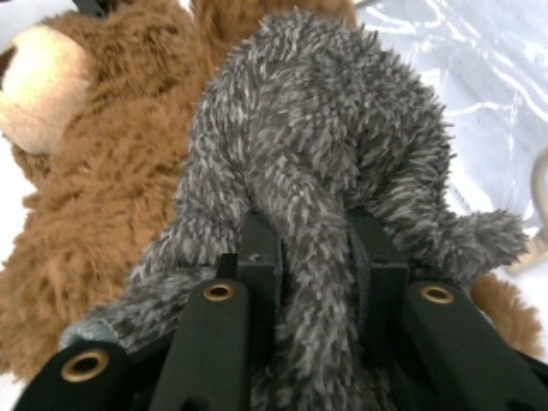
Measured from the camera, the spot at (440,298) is 71 millimeters away.
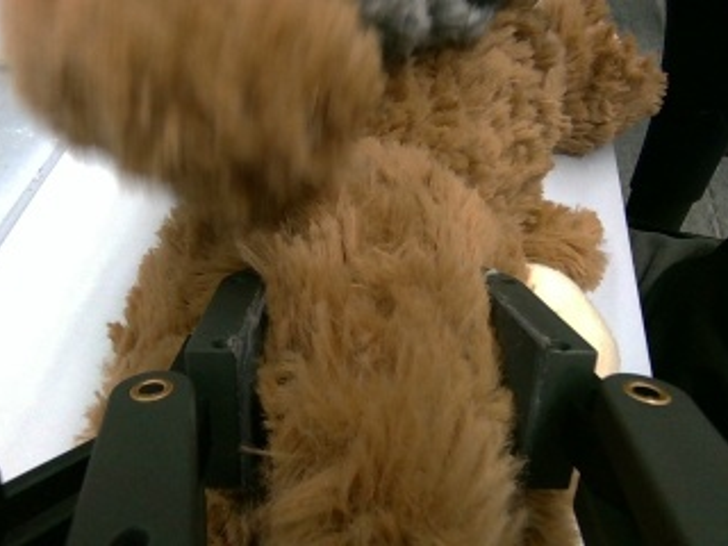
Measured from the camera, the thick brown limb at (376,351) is 82 millimeters away.
